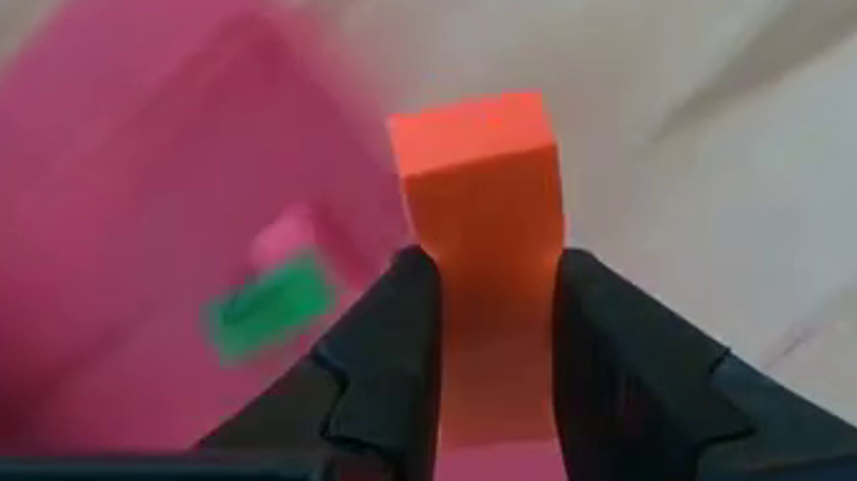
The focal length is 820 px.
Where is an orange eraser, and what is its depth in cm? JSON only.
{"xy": [475, 147], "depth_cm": 10.2}
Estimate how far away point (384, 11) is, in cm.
25.9
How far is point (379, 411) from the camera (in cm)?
6.6
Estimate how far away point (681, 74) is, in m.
0.248
